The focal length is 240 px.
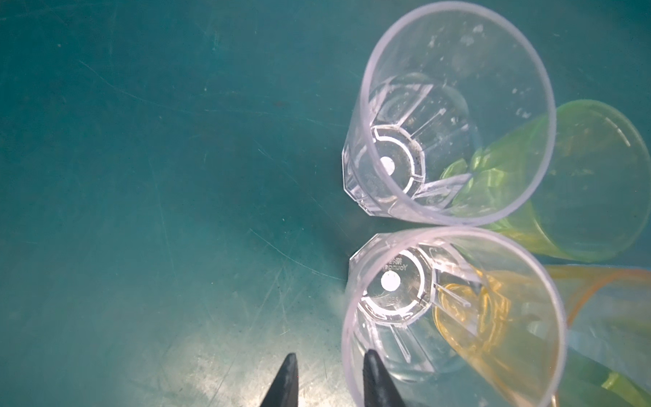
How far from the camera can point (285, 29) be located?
187 millimetres

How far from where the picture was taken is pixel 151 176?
165mm

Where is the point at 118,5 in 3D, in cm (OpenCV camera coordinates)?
(-13.7, -12.2, 17.4)

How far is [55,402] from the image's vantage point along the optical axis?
0.143m

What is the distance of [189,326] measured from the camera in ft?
0.516

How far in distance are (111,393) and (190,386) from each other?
0.156 ft

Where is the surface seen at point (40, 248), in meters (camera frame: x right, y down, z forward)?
(-0.178, 0.026, 0.152)

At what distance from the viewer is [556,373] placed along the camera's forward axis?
82mm

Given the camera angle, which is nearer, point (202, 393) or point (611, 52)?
point (202, 393)

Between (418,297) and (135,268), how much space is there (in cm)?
19.1

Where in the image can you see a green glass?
(572, 179)

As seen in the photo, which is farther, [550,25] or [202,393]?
[550,25]

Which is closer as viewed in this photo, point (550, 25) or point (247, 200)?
point (247, 200)

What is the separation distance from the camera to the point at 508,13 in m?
0.213

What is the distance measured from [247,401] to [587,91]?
0.359 m

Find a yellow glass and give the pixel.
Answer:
(486, 322)

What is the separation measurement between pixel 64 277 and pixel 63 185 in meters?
0.054

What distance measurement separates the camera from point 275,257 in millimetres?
169

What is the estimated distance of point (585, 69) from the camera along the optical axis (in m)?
0.218
